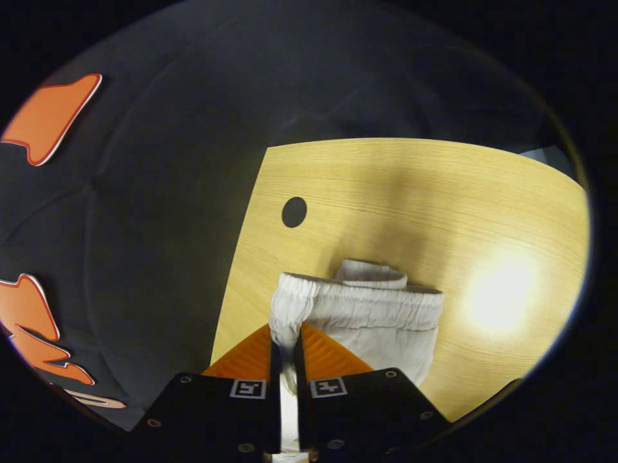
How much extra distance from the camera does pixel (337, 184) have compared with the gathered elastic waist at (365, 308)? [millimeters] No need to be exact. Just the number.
129
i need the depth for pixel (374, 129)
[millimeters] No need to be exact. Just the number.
470
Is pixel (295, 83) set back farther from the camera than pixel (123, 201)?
yes
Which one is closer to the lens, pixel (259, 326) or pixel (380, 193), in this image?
pixel (380, 193)
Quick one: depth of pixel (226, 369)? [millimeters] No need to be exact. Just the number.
72
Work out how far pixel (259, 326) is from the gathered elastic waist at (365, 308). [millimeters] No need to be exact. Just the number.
256
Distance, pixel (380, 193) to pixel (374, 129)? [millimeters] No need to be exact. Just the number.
346
